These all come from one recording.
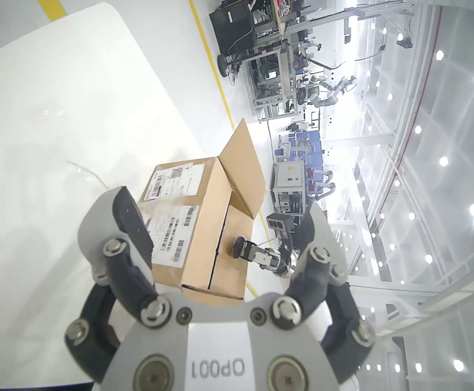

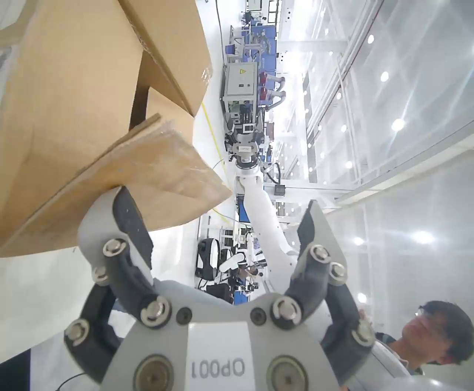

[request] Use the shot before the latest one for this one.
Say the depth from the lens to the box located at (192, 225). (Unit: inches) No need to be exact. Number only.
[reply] 11
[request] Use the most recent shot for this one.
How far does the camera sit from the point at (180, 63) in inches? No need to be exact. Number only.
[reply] 11
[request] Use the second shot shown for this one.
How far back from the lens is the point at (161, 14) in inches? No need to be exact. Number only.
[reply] 8
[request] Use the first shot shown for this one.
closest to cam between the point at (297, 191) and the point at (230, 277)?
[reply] point at (230, 277)
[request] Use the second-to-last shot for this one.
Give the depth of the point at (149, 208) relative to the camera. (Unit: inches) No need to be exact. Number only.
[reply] 13
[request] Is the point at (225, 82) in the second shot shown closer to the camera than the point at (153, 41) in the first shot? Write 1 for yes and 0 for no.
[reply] 0
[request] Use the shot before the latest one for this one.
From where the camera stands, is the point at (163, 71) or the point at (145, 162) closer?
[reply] point at (145, 162)
